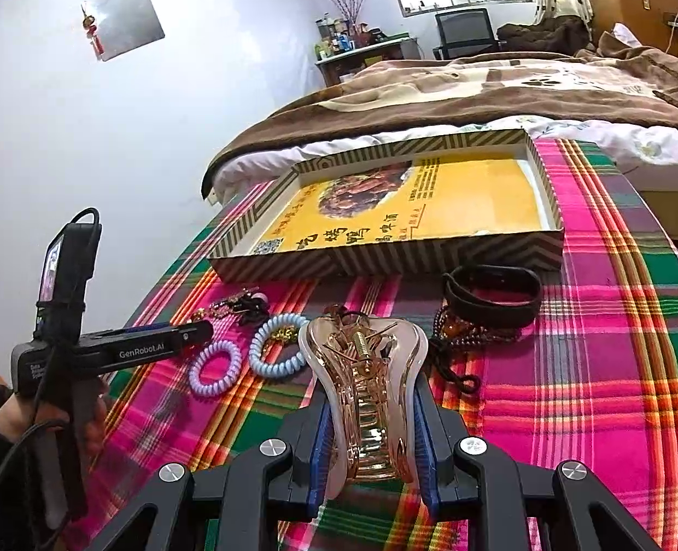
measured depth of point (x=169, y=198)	1.447 meters
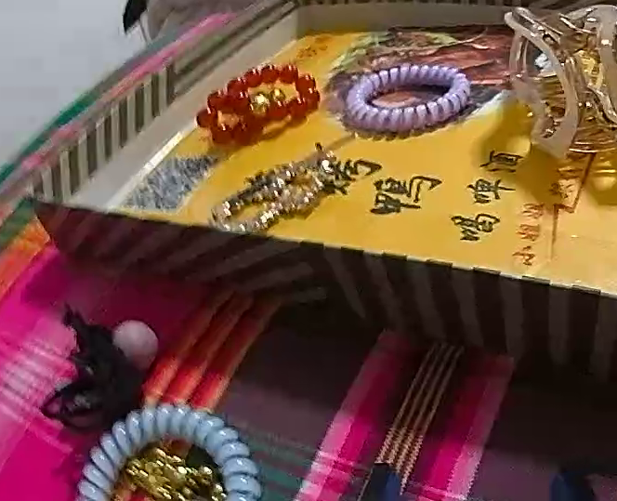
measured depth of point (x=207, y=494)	0.135 meters
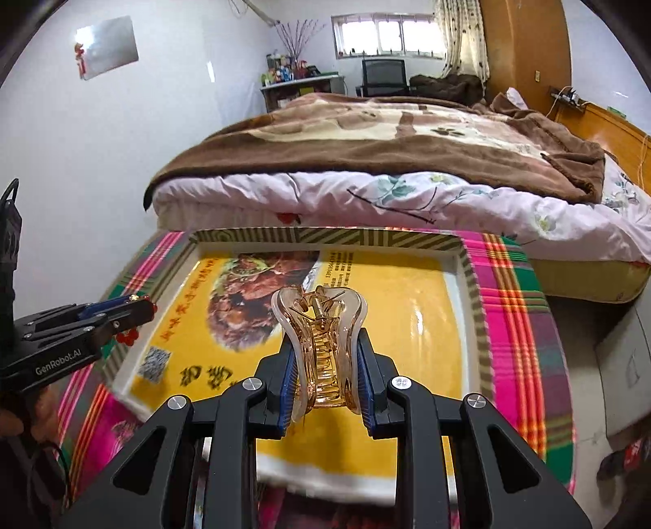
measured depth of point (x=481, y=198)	0.425 meters
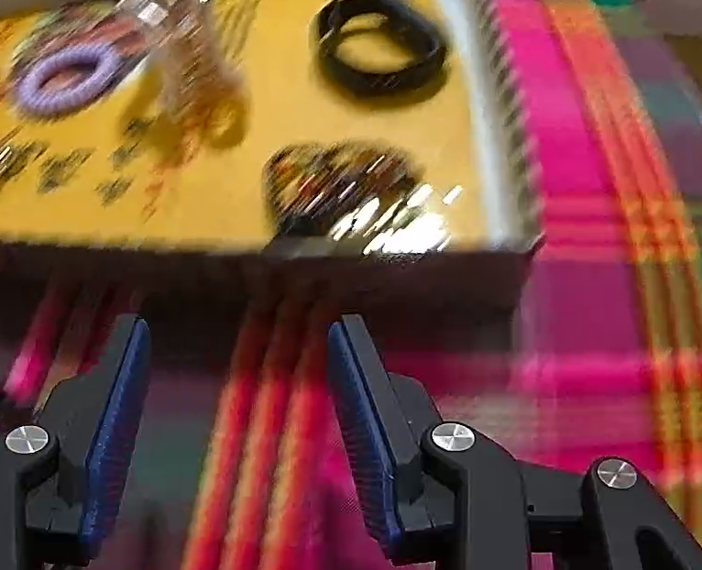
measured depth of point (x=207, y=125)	0.225 meters
